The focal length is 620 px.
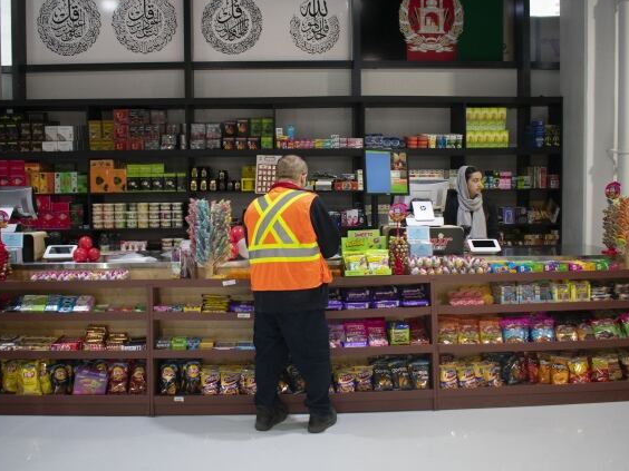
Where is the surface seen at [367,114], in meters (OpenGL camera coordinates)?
(0.63, 1.45, -7.40)

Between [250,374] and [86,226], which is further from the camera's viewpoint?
[86,226]

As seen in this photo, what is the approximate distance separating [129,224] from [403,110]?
347cm

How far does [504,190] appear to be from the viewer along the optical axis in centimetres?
752

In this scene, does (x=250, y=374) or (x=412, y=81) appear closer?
(x=250, y=374)

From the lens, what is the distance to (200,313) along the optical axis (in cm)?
404

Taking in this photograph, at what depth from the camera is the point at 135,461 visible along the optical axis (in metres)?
3.34

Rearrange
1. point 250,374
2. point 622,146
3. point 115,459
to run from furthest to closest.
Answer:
1. point 622,146
2. point 250,374
3. point 115,459

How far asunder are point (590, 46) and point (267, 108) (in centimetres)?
361

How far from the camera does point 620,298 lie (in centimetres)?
432

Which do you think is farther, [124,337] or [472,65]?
[472,65]

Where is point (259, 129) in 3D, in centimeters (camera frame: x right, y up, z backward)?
(-63, 121, -703)

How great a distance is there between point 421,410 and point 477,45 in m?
5.00

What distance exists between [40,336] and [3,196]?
138 cm

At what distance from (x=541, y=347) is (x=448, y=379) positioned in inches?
25.8

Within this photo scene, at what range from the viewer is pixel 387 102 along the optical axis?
708cm

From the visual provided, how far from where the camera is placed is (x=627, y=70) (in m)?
6.37

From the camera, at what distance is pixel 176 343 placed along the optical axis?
13.3 feet

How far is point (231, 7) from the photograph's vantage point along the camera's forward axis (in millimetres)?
7350

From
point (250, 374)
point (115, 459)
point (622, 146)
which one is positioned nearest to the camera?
point (115, 459)

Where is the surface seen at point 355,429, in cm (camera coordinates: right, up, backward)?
(25, -118, -379)

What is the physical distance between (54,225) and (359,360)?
4.31 meters

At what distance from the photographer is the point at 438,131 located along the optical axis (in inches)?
296
